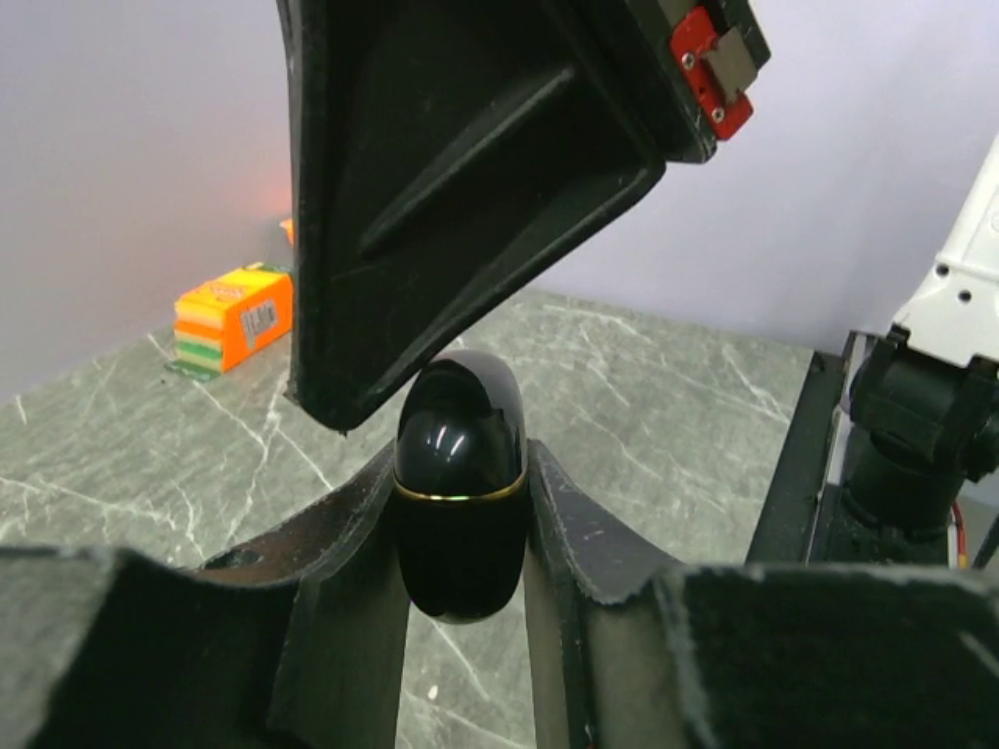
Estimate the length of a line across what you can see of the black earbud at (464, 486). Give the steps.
True span ≈ 2.5 cm
Edge pixels: (395, 486), (525, 486)
Span in pixels = 525 - 395 = 130 px
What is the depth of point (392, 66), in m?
0.10
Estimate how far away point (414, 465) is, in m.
0.11
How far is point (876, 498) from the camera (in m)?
0.43
